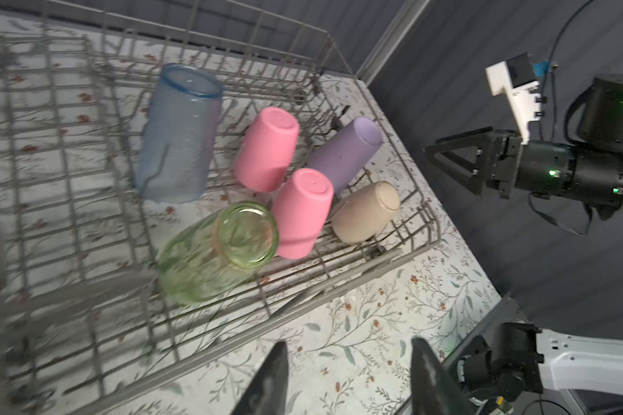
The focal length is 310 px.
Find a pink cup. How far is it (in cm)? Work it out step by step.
Location: (270, 139)
Edge pixels: (252, 189), (282, 109)
Apparent span = √((282 - 252)² + (189 - 109)²) = 85 px
Real span ≈ 12.0 cm
Depth = focal length × real span / apparent span = 310 × 12.0 / 85 = 43.8 cm
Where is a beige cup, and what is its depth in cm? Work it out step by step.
Location: (366, 211)
Edge pixels: (333, 229), (398, 196)
Apparent span = √((398 - 333)² + (229 - 196)²) = 73 px
Real span ≈ 11.9 cm
Depth = focal length × real span / apparent span = 310 × 11.9 / 73 = 50.5 cm
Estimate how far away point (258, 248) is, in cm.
28.6
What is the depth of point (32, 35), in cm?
46.0
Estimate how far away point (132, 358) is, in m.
0.325
